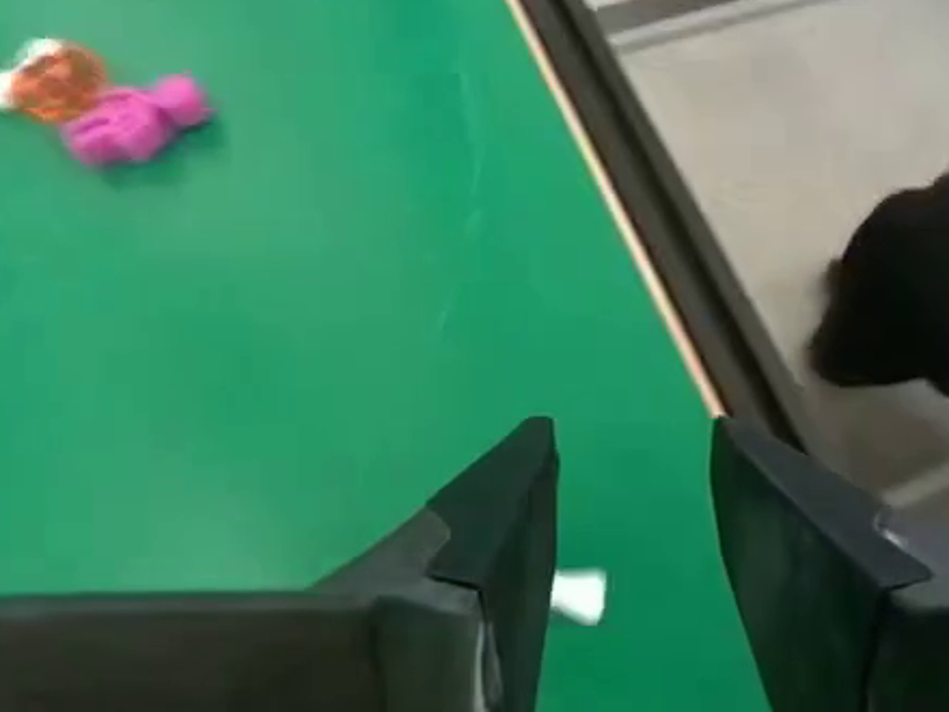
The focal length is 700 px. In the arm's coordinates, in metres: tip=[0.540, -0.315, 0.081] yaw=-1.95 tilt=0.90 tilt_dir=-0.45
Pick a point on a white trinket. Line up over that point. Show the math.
White trinket: at (579, 592)
Spot straight below the gripper: (594, 547)
Error right in the image ≈ -0.004 m
Error up in the image ≈ -0.010 m
Image right, in the arm's axes = (cos(yaw), sin(yaw)) = (cos(-1.95), sin(-1.95)) = (-0.370, -0.929)
Image up, in the arm's axes = (-sin(yaw), cos(yaw)) = (0.929, -0.370)
Move = error right × image right + error up × image up = -0.004 × (-0.370, -0.929) + (-0.010) × (0.929, -0.370) = (-0.008, 0.007) m
Target = tip + move = (0.540, -0.315) + (-0.008, 0.007) = (0.532, -0.308) m
Distance to move = √((-0.008)² + 0.007²) = 0.011 m
Lined up before the move (within 0.02 m)? 0.011 < 0.02, so yes
